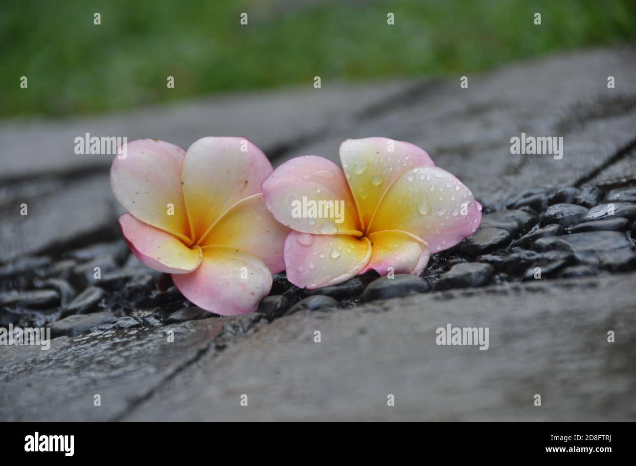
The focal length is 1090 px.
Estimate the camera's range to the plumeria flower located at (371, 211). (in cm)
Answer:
around 36.6 cm
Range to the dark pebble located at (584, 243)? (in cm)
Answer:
around 35.2 cm
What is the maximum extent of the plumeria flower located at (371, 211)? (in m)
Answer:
around 0.066 m
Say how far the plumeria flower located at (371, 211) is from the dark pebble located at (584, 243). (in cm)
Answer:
around 7.0 cm
